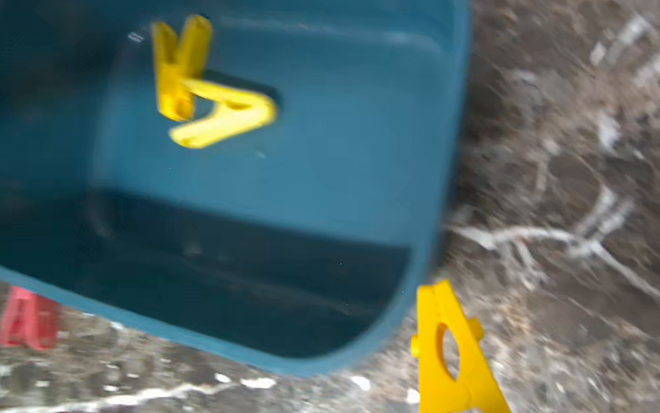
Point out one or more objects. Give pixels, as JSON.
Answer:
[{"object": "yellow clothespin", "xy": [452, 381]}]

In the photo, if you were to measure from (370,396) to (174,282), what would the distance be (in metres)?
0.122

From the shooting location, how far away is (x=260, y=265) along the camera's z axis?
24.8cm

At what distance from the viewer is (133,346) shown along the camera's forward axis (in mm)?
285

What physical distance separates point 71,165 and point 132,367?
0.116 metres

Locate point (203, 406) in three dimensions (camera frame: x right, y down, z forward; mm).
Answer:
(-66, 102, 257)

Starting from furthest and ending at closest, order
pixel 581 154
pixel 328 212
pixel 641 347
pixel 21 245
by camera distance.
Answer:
pixel 21 245 > pixel 328 212 > pixel 581 154 > pixel 641 347

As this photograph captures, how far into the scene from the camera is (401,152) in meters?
0.220

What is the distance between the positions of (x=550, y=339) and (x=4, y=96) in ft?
0.967

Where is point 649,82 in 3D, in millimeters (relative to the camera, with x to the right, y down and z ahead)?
(142, -52, 174)

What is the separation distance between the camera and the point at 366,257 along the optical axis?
220 millimetres

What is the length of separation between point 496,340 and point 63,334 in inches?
10.44

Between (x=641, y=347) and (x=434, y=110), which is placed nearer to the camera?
(x=641, y=347)

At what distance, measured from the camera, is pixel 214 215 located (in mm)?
266

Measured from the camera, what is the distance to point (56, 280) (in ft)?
0.764

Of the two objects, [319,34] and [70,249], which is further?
[70,249]

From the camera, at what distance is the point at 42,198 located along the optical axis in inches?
11.23

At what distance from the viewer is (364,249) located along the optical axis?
222 mm
